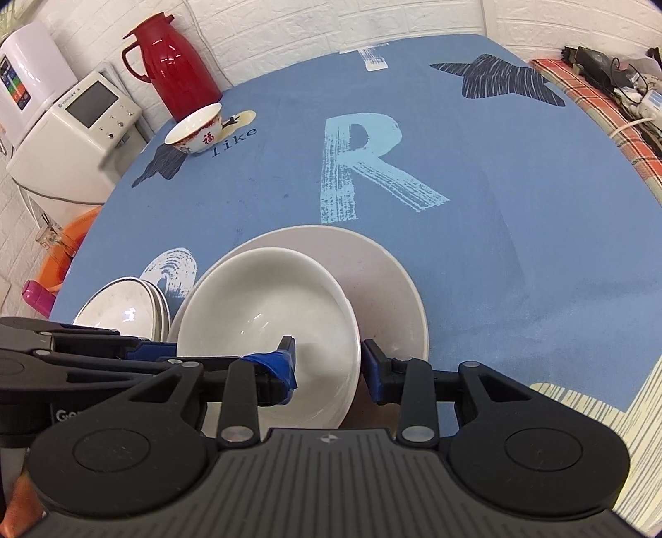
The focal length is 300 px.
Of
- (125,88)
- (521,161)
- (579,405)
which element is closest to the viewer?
(579,405)

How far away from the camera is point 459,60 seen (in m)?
0.423

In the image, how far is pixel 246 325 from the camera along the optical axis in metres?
0.163

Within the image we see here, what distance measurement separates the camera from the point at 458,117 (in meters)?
0.316

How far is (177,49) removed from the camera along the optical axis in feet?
1.677

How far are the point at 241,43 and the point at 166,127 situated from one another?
11.63 inches

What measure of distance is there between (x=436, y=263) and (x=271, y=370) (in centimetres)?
16.1

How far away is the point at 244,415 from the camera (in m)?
0.062

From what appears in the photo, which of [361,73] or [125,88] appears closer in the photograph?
[361,73]

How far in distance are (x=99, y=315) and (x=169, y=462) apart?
34.2 centimetres

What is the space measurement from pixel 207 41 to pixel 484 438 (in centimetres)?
86.2

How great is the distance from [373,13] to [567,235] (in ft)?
2.140

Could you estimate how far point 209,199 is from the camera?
365 millimetres

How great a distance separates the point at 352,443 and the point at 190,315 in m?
0.117

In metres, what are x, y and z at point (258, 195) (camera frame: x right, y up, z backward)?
(-0.081, 0.082, -0.334)

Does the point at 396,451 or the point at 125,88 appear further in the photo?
the point at 125,88

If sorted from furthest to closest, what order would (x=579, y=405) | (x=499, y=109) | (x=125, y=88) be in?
(x=125, y=88) > (x=499, y=109) > (x=579, y=405)

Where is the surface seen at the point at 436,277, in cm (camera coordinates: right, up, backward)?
(7.6, -0.6, -21.4)

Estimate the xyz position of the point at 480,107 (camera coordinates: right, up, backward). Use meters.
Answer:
(0.190, 0.204, -0.318)

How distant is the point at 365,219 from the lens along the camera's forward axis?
0.868 feet

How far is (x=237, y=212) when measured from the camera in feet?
1.077

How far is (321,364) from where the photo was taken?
0.144m
